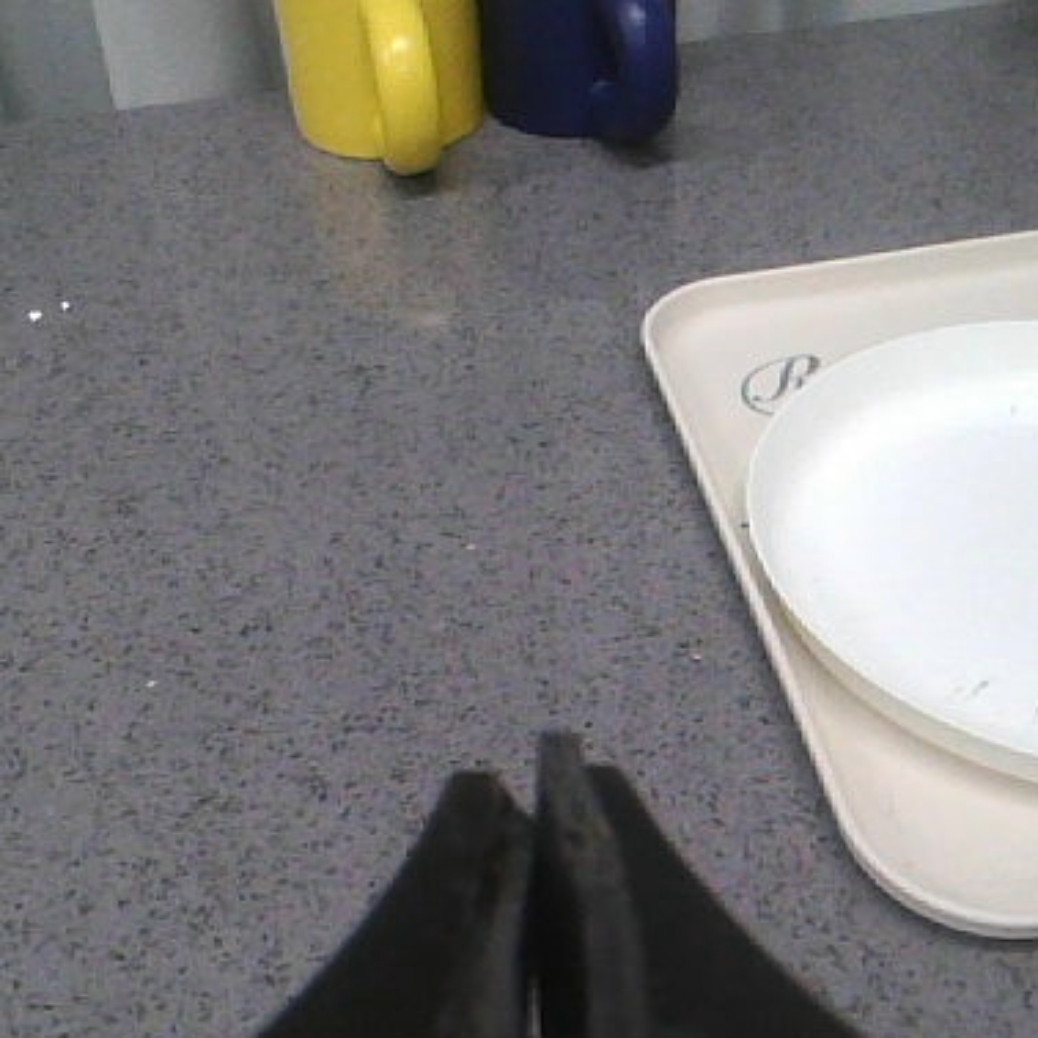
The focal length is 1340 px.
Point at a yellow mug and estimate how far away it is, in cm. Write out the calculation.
Pixel: (377, 31)
Opposite edges: (287, 68), (479, 57)
Size in pixels = sqrt((479 - 287)^2 + (68 - 57)^2) = 192 px
Physical size: about 8.2 cm
Depth = focal length * physical size / size in pixels = 1340 * 8.2 / 192 = 57.2 cm
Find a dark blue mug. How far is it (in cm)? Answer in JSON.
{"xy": [578, 53], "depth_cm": 56.7}
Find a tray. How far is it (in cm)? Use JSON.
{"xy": [981, 849], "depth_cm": 31.1}
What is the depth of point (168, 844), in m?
0.326
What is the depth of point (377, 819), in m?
0.328
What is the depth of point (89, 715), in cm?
35.8
